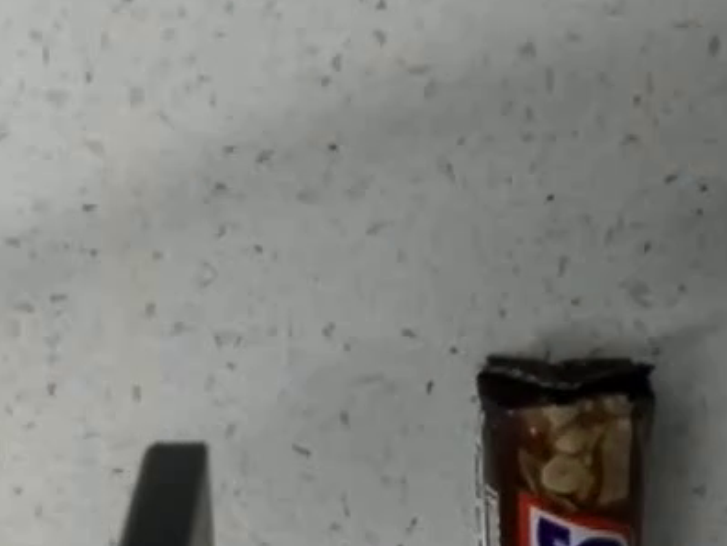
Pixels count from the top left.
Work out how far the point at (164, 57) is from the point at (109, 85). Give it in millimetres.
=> 11 mm
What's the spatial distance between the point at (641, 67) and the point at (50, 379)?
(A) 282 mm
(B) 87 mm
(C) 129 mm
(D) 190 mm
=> (C)
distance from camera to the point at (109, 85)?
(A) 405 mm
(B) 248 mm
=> (B)
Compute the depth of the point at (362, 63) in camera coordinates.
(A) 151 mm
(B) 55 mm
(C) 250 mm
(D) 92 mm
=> (C)
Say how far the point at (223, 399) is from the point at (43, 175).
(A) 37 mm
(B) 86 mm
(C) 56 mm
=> (C)
